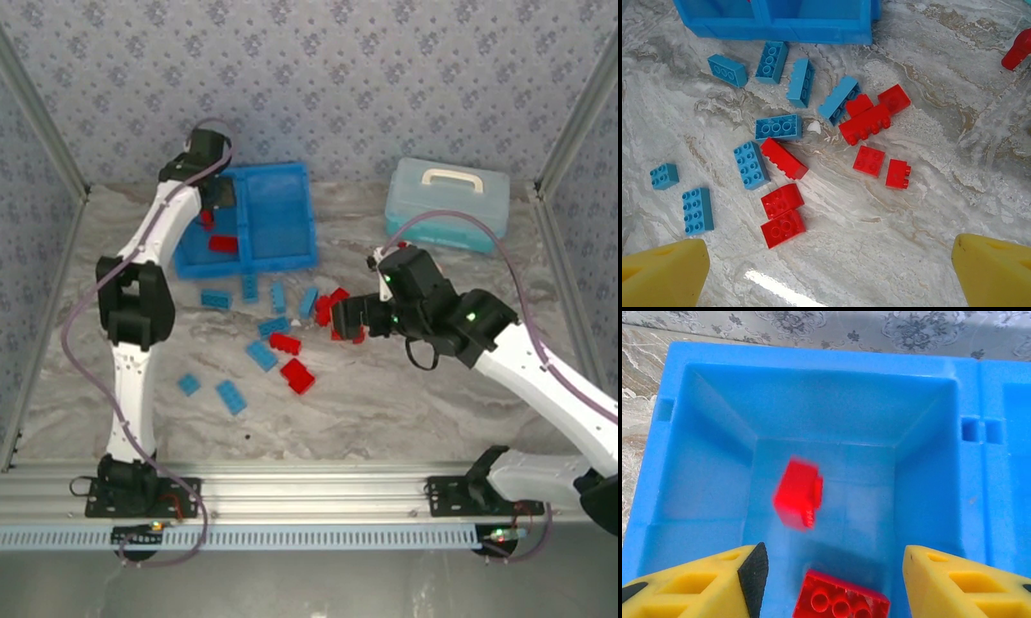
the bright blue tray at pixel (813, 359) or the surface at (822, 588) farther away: the surface at (822, 588)
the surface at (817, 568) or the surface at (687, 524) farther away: the surface at (817, 568)
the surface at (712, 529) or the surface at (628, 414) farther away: the surface at (628, 414)
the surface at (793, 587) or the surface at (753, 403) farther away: the surface at (793, 587)
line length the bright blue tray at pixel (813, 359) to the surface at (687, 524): 11 cm
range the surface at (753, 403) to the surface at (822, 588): 13 cm
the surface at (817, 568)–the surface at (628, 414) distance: 23 cm
